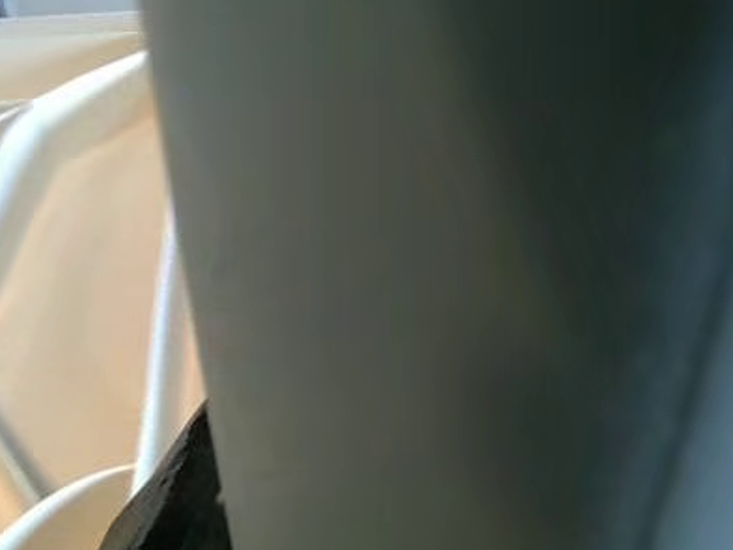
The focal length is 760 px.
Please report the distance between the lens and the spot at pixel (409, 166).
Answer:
49 millimeters
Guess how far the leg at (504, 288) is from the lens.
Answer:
49 millimeters
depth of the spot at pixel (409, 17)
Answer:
47 millimeters
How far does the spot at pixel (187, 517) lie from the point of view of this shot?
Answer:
64 millimeters
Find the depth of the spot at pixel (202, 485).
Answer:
66 millimeters
